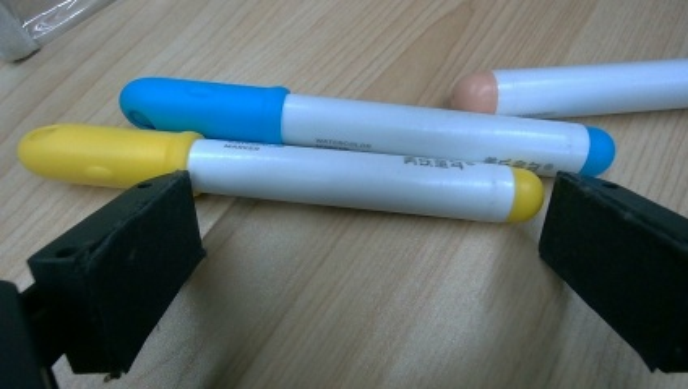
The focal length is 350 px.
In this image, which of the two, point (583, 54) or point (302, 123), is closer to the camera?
point (302, 123)

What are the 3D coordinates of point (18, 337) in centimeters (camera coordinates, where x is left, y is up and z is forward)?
(4.2, -1.8, 4.5)

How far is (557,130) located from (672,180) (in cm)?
4.4

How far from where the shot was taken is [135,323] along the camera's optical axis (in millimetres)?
62

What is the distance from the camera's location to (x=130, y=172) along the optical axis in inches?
3.47

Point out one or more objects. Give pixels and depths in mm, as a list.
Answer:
- yellow cap [112,153]: 88 mm
- blue cap [253,114]: 93 mm
- peach cap [476,93]: 99 mm

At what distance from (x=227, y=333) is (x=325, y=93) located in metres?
0.08

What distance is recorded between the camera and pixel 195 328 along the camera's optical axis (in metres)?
0.09

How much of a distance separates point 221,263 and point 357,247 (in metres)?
0.04

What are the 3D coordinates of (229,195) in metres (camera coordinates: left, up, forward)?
(0.030, 0.000, 0.093)

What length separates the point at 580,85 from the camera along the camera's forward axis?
9.9 cm

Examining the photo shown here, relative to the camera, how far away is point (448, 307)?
8.9 cm

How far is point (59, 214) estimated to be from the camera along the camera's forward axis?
98 millimetres

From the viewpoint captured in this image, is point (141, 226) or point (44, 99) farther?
point (44, 99)

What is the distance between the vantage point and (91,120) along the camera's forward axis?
0.360 feet

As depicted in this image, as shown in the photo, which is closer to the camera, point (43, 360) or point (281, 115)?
point (43, 360)

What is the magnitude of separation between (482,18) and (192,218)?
0.393ft

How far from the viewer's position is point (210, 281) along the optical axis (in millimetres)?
91
